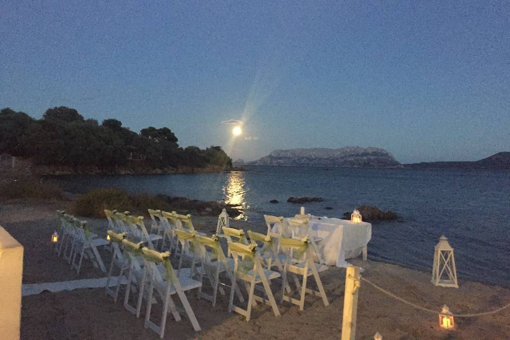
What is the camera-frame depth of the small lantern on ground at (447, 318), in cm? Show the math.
Edge pixels: (445, 304), (447, 329)
Real size across the line of sight ≈ 31.1 cm
Apparent size = √((447 - 445)² + (329 - 304)²) = 25 px
Focal length ≈ 360 px
Distance from the camera = focal length · real size / apparent size = 360 · 31.1 / 25 = 447.8 cm
